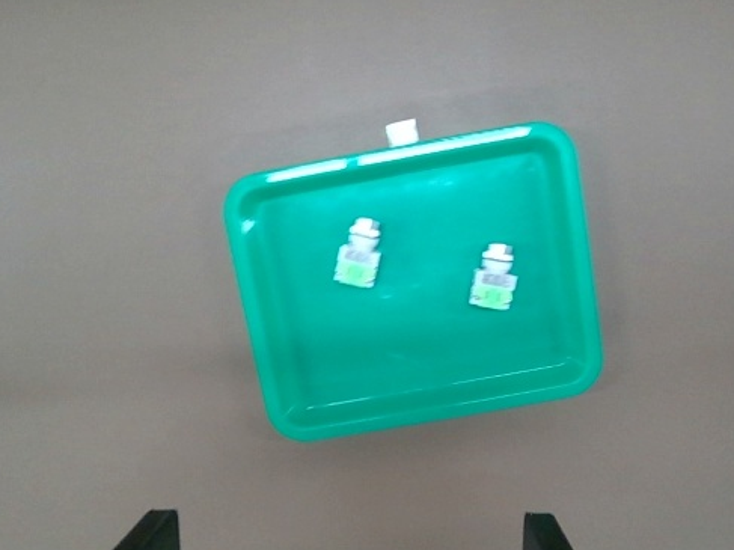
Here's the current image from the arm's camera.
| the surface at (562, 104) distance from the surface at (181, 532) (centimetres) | 58.9 |
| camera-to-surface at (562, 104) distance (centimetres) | 55.6 |
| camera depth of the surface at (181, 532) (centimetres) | 62.1 |
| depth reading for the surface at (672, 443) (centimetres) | 58.7 |
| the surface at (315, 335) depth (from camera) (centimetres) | 59.0 |
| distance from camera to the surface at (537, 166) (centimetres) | 56.3 |
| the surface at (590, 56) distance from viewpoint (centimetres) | 55.0 |
